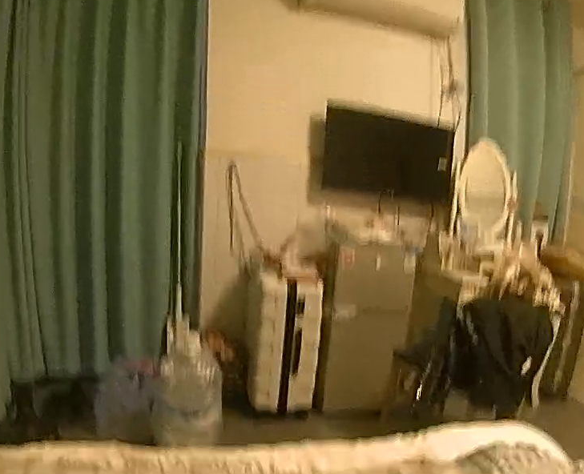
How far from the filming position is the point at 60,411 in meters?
1.874

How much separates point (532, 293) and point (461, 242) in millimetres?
961

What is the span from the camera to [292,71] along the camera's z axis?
2.385 m

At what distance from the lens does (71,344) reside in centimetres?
225.3

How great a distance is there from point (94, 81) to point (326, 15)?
47.31 inches

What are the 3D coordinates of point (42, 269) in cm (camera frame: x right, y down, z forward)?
(-119.2, 12.3, 216.4)

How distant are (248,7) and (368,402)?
79.27 inches

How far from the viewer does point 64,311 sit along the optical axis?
7.293 feet

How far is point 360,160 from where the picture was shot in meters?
2.459

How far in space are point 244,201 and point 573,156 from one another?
7.063 feet

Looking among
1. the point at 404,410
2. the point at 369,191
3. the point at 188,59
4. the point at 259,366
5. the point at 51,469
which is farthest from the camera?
the point at 369,191

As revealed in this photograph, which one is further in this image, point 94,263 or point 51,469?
point 94,263

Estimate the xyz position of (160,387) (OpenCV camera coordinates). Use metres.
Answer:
(-0.497, 0.570, 1.764)

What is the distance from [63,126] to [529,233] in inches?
102.62

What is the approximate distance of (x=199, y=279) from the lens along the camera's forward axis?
2390mm

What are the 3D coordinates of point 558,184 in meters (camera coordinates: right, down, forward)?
(1.698, -0.411, 2.809)

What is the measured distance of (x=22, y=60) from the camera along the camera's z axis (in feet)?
6.527

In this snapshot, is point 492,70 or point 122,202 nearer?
point 122,202

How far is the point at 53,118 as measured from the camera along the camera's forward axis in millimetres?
2120

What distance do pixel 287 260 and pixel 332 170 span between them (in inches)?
21.00

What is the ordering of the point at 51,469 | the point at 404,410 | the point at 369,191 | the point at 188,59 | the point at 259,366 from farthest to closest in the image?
the point at 369,191
the point at 188,59
the point at 259,366
the point at 404,410
the point at 51,469

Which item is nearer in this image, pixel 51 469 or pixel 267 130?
pixel 51 469

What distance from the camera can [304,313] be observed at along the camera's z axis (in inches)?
81.06
